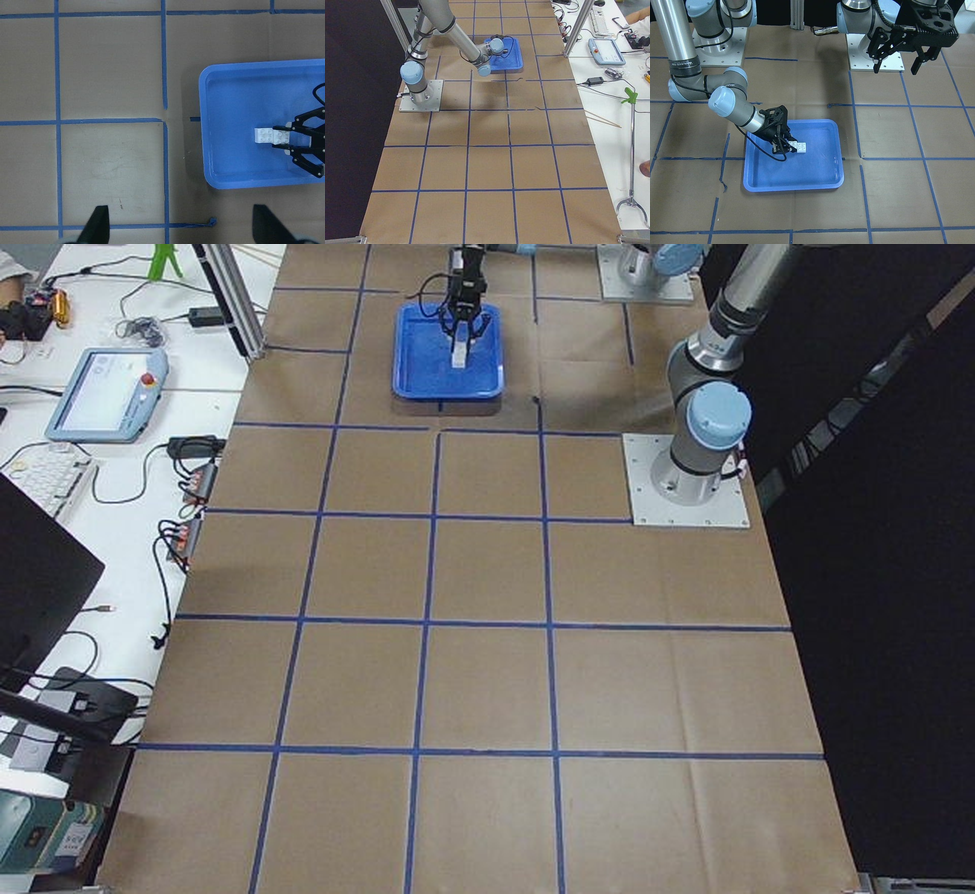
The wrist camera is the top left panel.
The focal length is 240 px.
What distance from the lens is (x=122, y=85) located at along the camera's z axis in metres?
0.531

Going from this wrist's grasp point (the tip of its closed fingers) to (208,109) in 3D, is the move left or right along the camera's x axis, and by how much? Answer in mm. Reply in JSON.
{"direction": "right", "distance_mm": 88}

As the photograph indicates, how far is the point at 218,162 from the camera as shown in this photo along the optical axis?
1.742ft

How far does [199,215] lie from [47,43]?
1.697ft

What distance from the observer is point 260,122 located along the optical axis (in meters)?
0.532

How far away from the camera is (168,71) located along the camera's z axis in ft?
1.747

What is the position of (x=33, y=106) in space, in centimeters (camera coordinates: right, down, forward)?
(-29.2, -3.7, 52.9)

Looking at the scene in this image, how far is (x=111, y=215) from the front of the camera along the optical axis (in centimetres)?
53.0

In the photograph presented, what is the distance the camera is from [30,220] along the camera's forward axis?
0.529 meters

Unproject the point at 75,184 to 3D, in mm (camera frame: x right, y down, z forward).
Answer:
(-198, 139, 530)

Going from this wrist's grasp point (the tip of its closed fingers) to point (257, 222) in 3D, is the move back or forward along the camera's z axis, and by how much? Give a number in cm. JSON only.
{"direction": "back", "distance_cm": 2.2}

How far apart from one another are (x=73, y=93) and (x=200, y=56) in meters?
0.297

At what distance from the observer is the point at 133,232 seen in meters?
0.531

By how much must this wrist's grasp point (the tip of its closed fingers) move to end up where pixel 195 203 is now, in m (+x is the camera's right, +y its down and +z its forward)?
(0.060, 0.123, 0.371)

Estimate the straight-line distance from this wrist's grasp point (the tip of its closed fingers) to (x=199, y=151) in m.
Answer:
0.378

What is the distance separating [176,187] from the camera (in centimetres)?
53.1

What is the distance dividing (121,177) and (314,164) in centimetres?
39.6

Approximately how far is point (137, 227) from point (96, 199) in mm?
114

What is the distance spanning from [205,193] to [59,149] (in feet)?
1.122

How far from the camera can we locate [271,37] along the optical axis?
534 millimetres

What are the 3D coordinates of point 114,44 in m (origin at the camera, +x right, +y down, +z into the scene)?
(-0.110, -0.176, 0.531)

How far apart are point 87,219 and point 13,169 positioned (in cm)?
20.0
